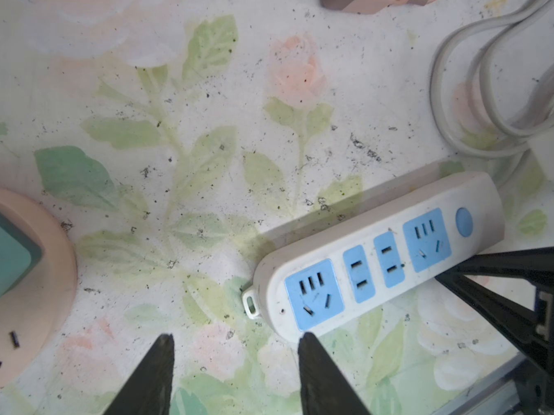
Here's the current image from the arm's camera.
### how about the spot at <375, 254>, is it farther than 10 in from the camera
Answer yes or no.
no

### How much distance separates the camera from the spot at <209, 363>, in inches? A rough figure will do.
about 7 in

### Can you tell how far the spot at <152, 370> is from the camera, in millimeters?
about 74 mm

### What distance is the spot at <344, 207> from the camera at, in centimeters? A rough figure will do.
about 22 cm

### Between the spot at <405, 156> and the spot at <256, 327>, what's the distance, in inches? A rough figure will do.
about 7 in

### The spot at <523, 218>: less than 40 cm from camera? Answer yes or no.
yes

